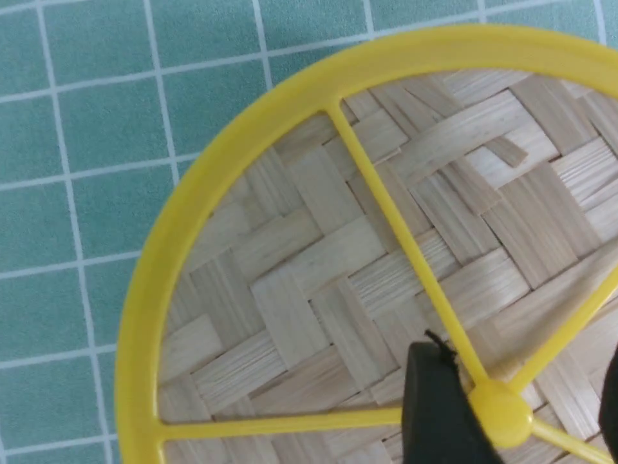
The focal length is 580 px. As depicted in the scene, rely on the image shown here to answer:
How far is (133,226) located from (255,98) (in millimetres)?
79

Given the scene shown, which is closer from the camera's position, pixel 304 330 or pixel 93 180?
pixel 304 330

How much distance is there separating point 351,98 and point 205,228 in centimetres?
6.4

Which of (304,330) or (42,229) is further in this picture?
(42,229)

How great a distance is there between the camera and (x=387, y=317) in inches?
7.12

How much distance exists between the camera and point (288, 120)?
19.1cm

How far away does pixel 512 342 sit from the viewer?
0.180 m

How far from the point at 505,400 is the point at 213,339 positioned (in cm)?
9.0

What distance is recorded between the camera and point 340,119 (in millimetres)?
188

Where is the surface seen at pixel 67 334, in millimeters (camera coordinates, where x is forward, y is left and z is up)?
(259, 108, -46)

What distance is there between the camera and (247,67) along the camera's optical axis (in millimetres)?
260

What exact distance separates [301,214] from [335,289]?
0.086 ft

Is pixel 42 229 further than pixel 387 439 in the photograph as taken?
Yes

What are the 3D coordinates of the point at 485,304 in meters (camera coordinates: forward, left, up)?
(0.181, -0.055, -0.022)

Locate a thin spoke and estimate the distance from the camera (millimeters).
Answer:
(400, 232), 180 millimeters

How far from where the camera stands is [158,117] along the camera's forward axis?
0.261 m

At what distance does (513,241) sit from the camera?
0.182 meters

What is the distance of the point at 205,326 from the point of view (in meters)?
0.187
